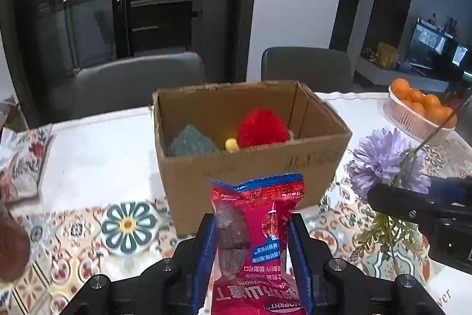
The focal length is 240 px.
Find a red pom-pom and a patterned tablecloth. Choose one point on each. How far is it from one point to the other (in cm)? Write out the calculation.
Red pom-pom: at (262, 127), depth ≈ 32.4 cm
Patterned tablecloth: at (126, 226), depth ≈ 31.3 cm
Difference across the image ≈ 24.9 cm
Depth difference = 32.4 − 31.3 = 1.1 cm
Distance = √(difference across the image² + depth difference²) = √(24.9² + 1.1²) = 24.9 cm
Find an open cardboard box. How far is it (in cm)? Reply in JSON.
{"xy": [254, 163], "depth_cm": 25.5}
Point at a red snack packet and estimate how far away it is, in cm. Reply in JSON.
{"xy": [258, 245], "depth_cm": 9.7}
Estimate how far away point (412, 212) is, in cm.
11.0
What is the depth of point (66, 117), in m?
1.300
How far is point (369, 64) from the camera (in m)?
2.325
